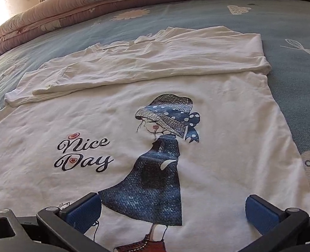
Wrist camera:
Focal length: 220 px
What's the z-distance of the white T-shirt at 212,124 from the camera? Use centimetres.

21.2 cm.

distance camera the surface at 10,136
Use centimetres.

29.5 cm.

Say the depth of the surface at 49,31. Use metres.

1.011 m.

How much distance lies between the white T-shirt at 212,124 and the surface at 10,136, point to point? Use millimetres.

292 mm.

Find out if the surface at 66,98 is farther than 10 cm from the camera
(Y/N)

Y.

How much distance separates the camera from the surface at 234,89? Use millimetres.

244 mm.

